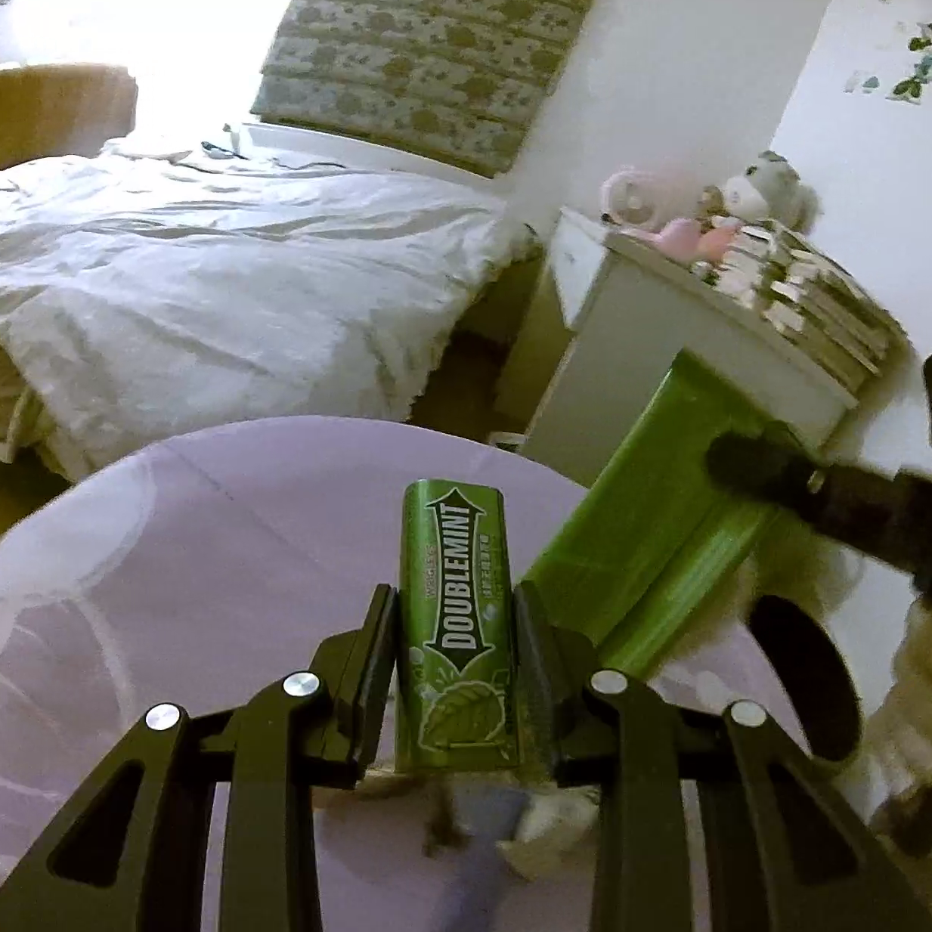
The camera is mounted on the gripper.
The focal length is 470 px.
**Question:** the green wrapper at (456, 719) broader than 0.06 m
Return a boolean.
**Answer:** False

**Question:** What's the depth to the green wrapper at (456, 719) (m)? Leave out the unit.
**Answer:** 0.092

